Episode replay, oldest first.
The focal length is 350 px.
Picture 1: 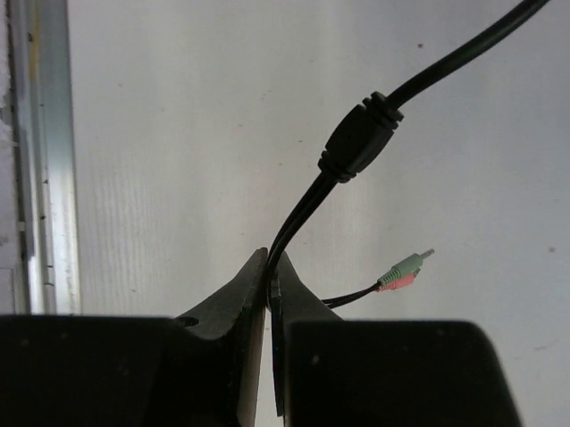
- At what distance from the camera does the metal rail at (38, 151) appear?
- 27.8 cm.
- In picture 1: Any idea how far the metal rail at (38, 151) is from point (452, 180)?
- Around 37.8 cm.
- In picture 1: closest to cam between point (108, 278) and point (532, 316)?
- Pretty sure it's point (108, 278).
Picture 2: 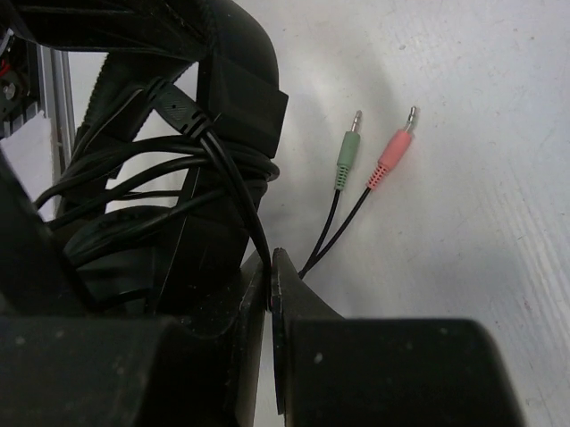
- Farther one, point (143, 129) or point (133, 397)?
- I think point (143, 129).
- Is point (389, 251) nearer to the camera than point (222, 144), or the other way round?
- That's point (222, 144).
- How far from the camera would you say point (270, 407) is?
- Roughly 7.2 cm.
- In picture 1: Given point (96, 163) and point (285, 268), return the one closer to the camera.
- Point (285, 268) is the nearer one.
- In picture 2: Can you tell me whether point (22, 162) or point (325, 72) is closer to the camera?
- point (325, 72)
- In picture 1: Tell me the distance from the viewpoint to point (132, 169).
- About 29.1 cm.
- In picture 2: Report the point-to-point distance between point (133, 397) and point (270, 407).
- ~5.0 cm
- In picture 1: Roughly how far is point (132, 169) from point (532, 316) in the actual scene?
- 44.2 cm or so.
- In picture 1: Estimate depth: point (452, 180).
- I'd say 35.8 cm.
